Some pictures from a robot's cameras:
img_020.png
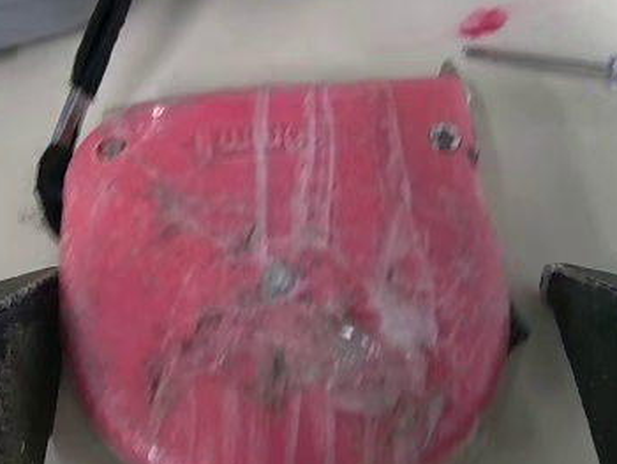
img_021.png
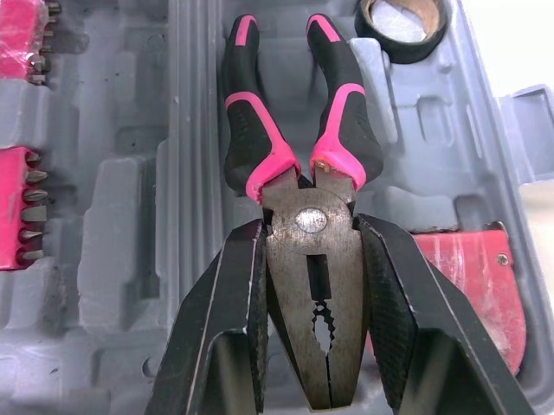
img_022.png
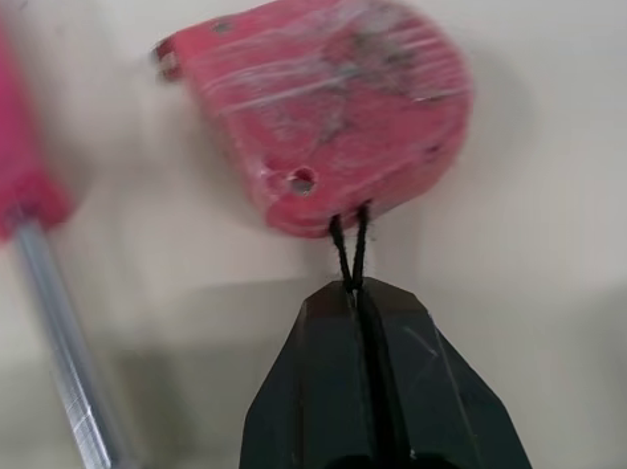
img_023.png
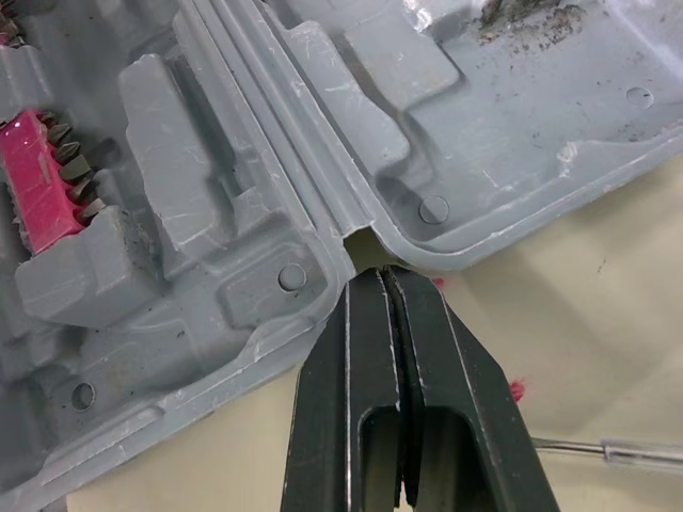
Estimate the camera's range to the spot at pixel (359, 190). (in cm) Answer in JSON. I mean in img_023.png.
{"answer_cm": 9.7}
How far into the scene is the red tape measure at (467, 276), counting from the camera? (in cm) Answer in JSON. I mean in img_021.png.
{"answer_cm": 12.3}
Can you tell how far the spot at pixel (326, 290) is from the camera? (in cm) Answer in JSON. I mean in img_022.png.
{"answer_cm": 9.3}
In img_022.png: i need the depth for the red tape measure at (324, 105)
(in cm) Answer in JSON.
{"answer_cm": 10.1}
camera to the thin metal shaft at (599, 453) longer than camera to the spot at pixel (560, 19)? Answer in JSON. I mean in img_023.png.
{"answer": false}
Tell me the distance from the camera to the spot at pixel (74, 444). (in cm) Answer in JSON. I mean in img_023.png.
{"answer_cm": 10.7}
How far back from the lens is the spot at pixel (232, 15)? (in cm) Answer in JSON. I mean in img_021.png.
{"answer_cm": 16.0}
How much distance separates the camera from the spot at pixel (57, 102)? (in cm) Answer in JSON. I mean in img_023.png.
{"answer_cm": 14.4}
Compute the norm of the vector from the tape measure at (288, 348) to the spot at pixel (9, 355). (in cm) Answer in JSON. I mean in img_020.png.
{"answer_cm": 3.2}
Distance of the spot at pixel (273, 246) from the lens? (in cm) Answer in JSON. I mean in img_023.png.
{"answer_cm": 11.8}
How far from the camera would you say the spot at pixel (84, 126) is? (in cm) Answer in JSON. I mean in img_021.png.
{"answer_cm": 15.1}
